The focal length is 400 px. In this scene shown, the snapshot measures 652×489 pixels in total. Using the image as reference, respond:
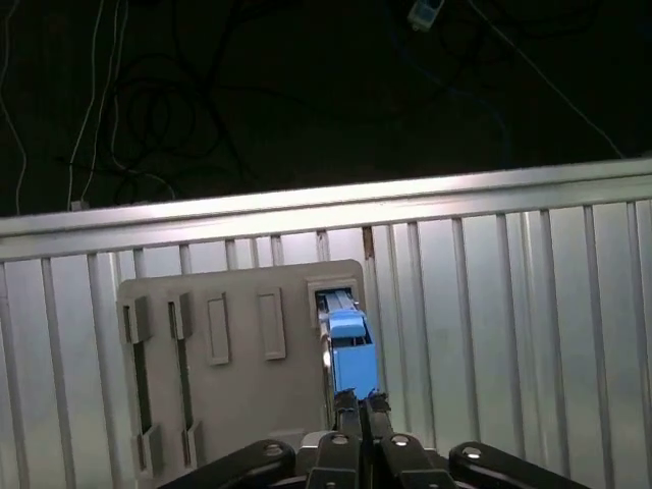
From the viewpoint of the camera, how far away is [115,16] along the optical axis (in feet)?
3.796

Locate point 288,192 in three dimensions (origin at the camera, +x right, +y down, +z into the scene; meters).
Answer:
(-0.032, -0.050, 0.349)

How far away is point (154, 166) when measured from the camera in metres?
1.164

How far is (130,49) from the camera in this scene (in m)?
1.159

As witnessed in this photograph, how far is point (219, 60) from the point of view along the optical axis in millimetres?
1158

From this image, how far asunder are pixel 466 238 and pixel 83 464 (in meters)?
0.388

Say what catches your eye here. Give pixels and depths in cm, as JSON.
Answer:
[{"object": "grey fixture plate", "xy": [245, 397], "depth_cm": 34.3}, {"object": "disk", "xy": [346, 341], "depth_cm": 20.0}]

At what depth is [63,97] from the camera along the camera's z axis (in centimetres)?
116.4

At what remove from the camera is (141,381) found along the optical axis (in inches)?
13.04

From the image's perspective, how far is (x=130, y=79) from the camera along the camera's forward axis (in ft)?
3.809

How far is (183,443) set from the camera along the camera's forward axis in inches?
12.68

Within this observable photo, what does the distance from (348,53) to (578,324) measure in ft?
3.423

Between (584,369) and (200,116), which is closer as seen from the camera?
(584,369)

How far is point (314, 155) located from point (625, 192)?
2.951 feet

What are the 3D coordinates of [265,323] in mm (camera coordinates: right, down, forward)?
(-50, 62, 335)

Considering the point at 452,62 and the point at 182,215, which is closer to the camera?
the point at 182,215

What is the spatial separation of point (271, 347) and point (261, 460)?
23.5 centimetres
